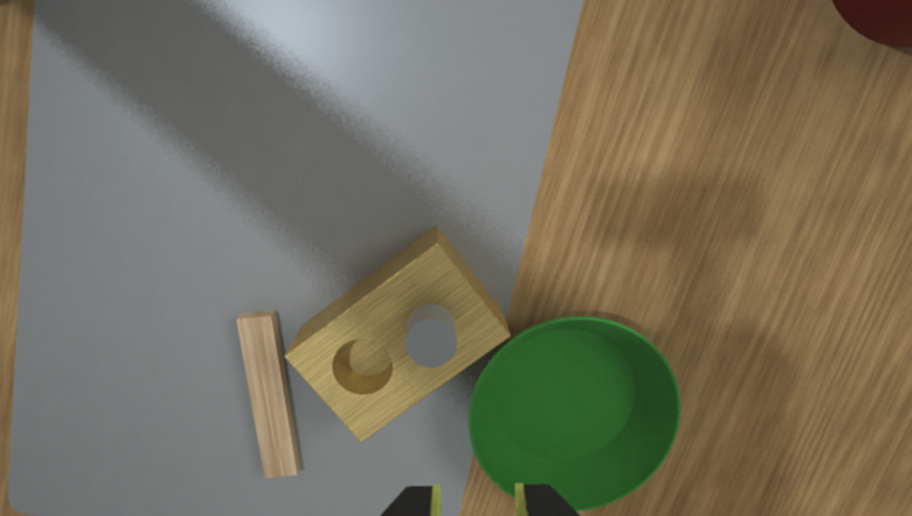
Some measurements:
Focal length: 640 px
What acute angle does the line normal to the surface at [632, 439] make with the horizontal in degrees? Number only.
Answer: 37
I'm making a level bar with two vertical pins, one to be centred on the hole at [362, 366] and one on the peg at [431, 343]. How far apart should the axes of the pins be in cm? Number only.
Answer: 3.4
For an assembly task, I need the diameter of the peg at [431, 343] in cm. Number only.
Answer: 2.0
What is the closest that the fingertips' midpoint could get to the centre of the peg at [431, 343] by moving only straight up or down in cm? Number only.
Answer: 2.0
